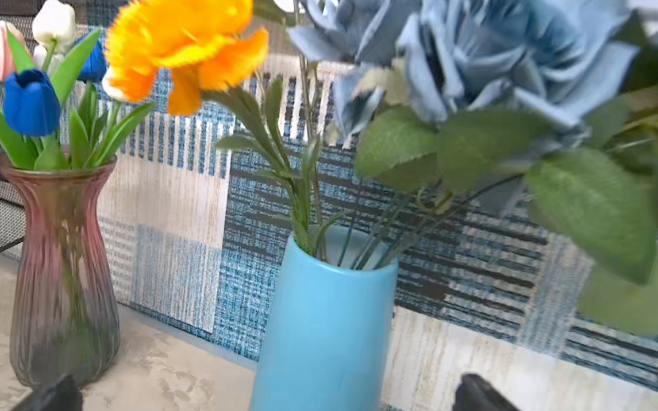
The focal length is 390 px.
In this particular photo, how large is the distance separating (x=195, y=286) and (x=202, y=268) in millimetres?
28

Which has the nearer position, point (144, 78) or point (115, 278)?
point (144, 78)

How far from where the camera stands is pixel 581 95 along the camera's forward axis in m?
0.146

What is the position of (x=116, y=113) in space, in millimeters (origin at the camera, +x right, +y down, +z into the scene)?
(-184, -74, 306)

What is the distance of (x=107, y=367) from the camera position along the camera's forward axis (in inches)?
15.29

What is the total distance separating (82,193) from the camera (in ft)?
1.026

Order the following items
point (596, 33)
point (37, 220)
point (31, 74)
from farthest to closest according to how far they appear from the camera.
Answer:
1. point (37, 220)
2. point (31, 74)
3. point (596, 33)

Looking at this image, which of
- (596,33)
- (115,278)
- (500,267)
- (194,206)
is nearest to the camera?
(596,33)

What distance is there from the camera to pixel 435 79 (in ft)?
0.475

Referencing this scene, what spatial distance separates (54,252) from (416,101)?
1.127ft

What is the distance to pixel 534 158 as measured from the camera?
0.504 ft

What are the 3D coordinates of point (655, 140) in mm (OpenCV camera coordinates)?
(136, -27, 189)

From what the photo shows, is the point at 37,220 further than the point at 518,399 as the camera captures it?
No

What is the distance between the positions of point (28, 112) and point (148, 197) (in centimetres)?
25.3

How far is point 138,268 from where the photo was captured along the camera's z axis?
506 millimetres

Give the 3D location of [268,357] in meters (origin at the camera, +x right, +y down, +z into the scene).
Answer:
(-0.043, 0.096, 0.265)

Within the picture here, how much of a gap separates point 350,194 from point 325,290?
0.190m

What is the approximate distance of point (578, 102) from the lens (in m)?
0.146

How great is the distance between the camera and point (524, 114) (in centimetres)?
13.9

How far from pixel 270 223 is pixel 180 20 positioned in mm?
309

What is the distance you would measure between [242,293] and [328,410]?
24.5cm

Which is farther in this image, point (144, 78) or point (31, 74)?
point (31, 74)

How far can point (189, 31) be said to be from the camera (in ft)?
0.492
